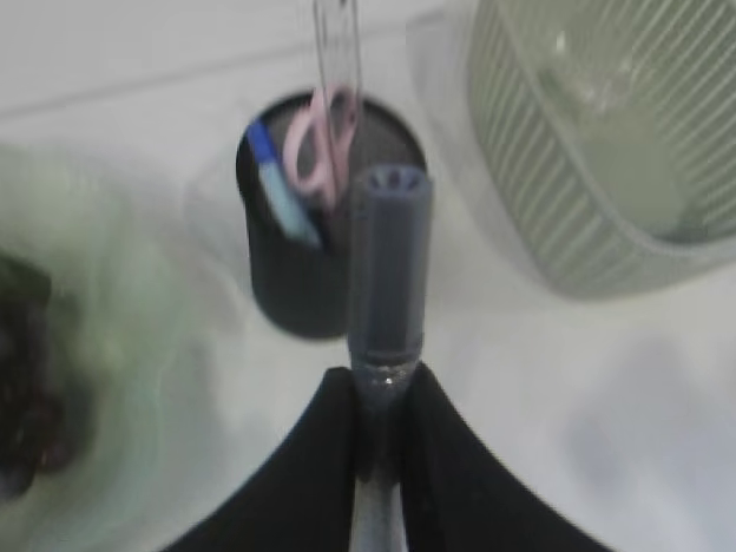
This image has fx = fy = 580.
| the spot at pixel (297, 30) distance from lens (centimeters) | 42.3 |
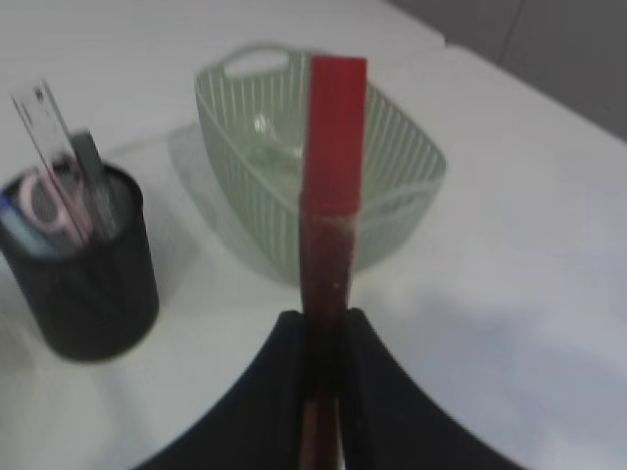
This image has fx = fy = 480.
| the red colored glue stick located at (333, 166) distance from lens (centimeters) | 10.4 |
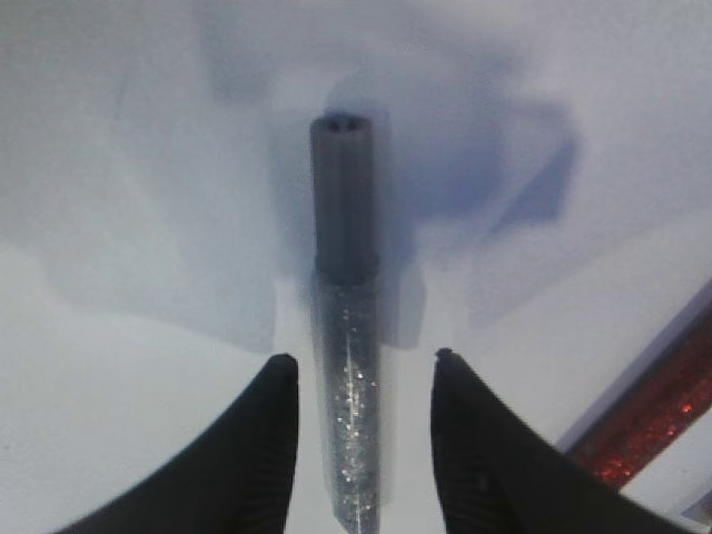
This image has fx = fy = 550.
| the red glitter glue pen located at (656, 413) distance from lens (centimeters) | 14.3 |
